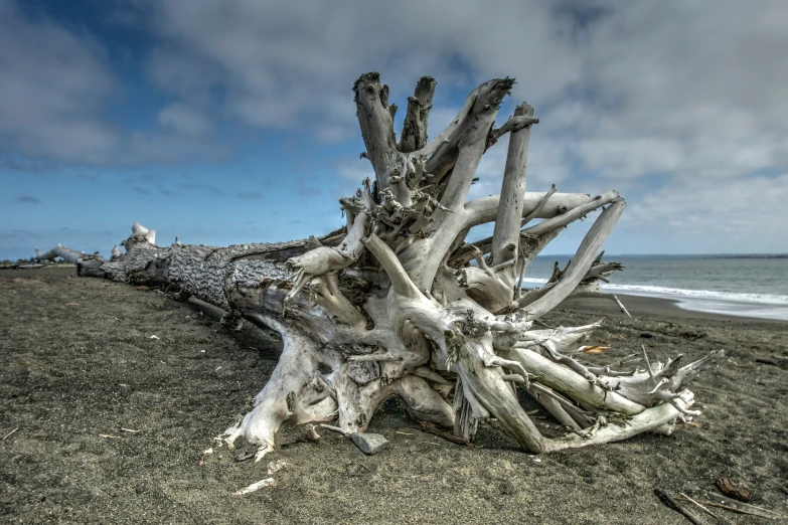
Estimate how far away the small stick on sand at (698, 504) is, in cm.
265.4
